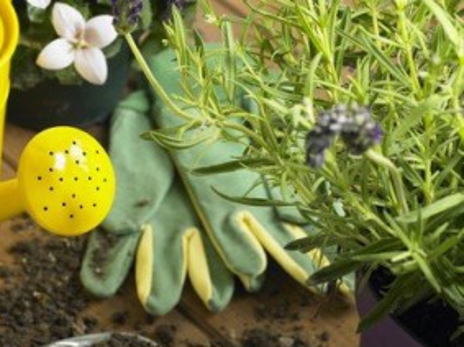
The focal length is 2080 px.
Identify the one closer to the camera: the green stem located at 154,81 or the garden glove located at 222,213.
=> the green stem
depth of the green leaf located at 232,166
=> approx. 1.15 m
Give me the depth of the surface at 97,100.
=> approx. 1.45 m
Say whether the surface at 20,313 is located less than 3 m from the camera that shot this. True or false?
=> true
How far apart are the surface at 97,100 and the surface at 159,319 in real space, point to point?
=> approx. 0.19 m
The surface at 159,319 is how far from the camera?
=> approx. 1.34 m
